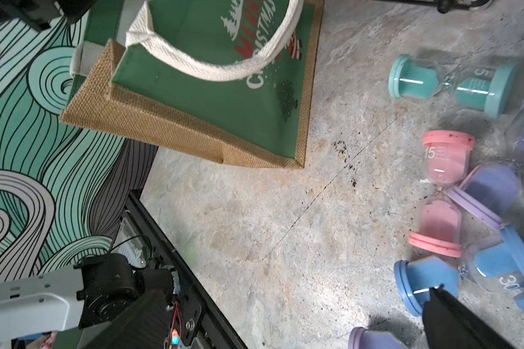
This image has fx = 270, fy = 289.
In order to align with the canvas bag at x=228, y=122, should the arm translate left or right?
Answer:
left
How far in the gripper's pointing direction does the canvas bag at x=228, y=122 lie beyond the fingertips, in centimetres? Number only.
Answer:
21.4
